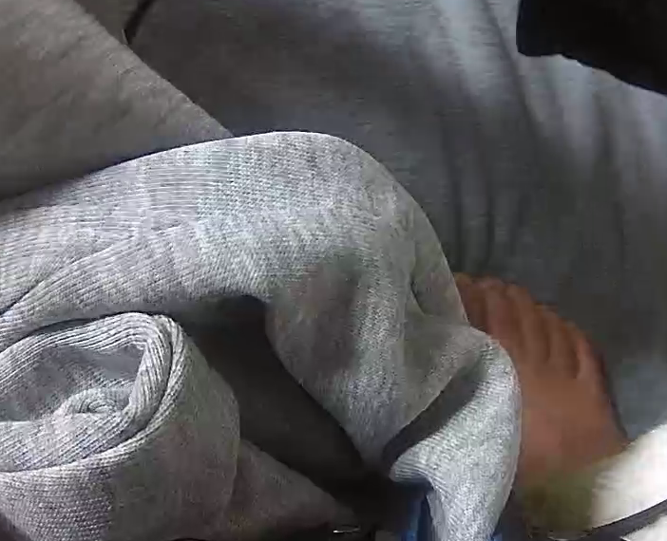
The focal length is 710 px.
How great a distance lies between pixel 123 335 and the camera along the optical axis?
0.345 feet

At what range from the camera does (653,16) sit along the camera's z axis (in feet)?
0.654

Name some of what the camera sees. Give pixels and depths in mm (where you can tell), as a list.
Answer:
- light grey sweatshirt (76, 281): 109 mm
- grey-blue bed cover (599, 139)

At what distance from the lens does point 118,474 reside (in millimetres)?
91

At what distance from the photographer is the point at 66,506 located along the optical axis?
0.089 metres
